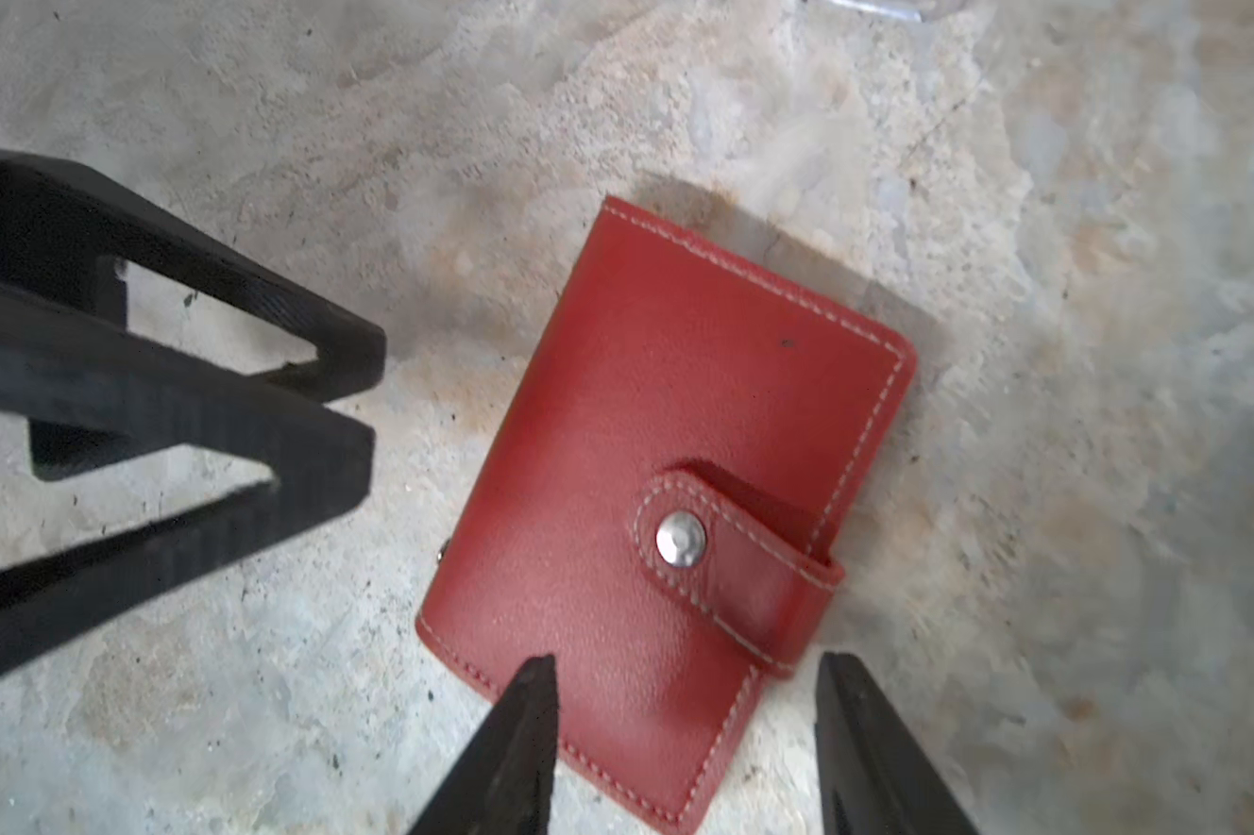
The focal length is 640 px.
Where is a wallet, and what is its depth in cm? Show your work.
Pixel: (708, 394)
Edge pixels: (490, 447), (828, 602)
Apparent span = √((828 - 490)² + (602 - 447)²) = 372 px
Actual span ≈ 7.8 cm
Distance from the camera = focal length · actual span / apparent span = 640 · 7.8 / 372 = 13.4 cm
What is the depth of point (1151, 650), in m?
0.113
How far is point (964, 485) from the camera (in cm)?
12.6
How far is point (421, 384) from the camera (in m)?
0.178
